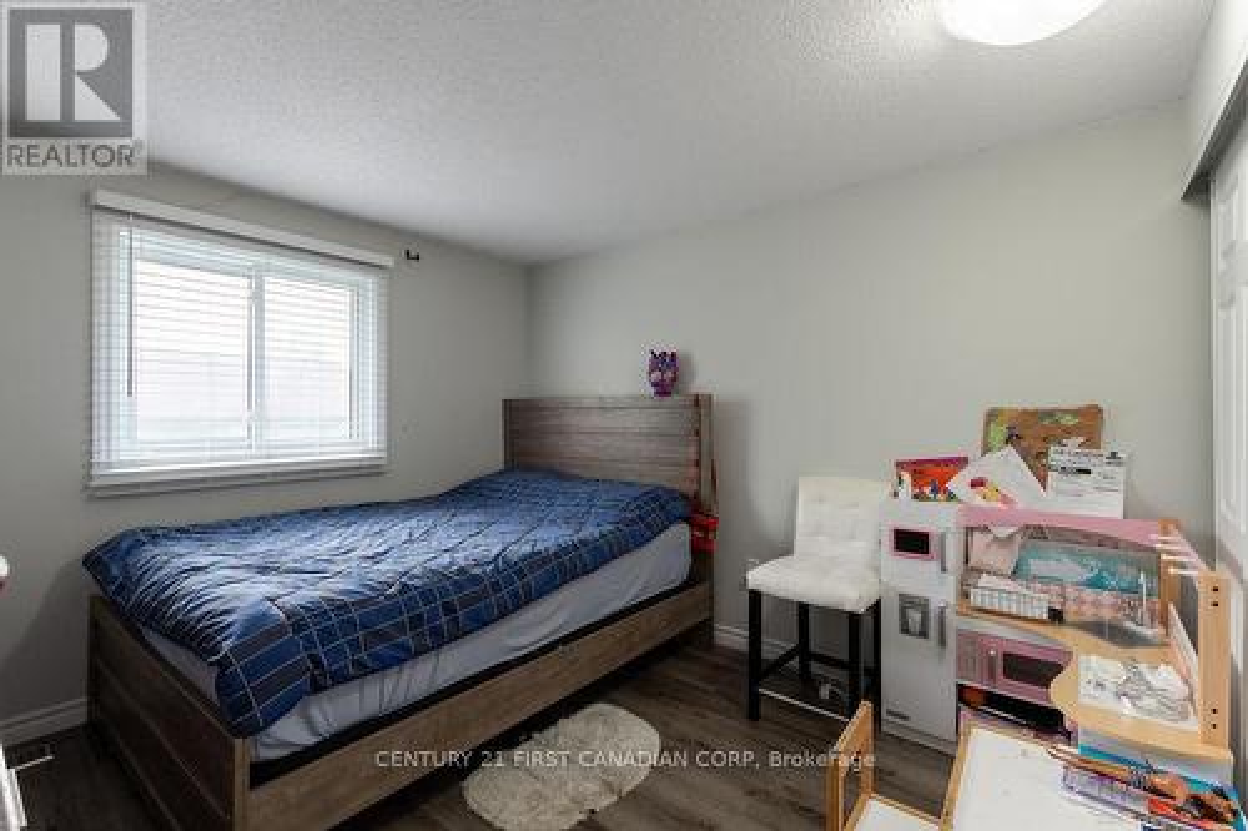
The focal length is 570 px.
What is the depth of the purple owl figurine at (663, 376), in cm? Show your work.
Edges: (663, 349), (663, 397)
Physical size ≈ 27.5 cm
Size in pixels = 397 − 349 = 48 px
Distance = focal length × physical size ÷ size in pixels = 570 × 27.5 ÷ 48 = 326.6 cm
